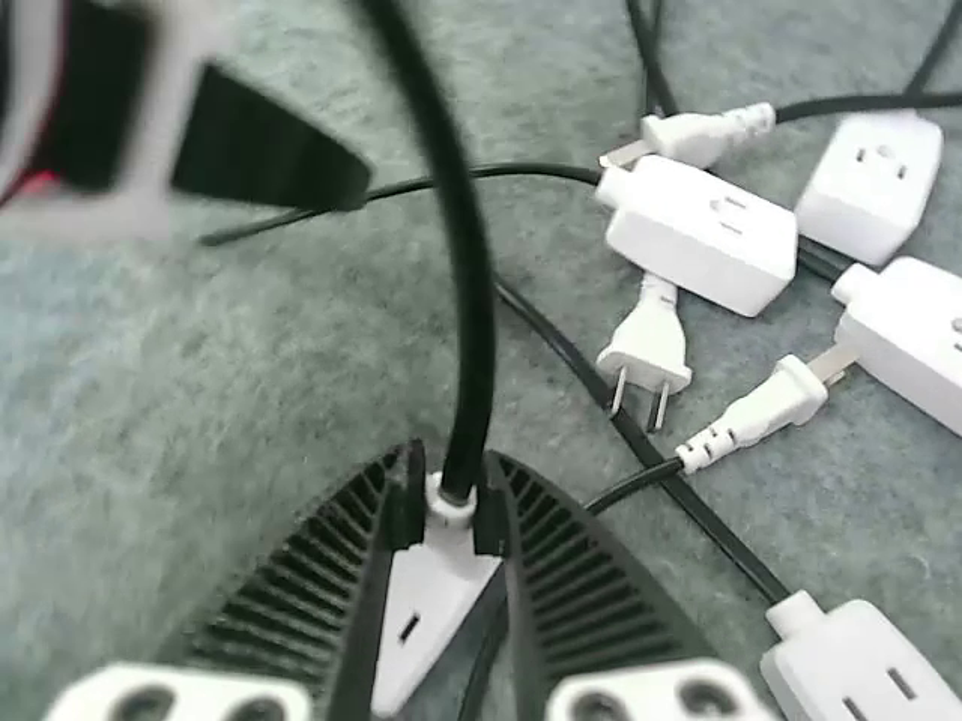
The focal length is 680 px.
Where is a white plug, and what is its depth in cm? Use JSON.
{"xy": [863, 202], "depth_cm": 18.9}
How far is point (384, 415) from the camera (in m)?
0.193
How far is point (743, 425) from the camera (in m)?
0.175
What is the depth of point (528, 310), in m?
0.197
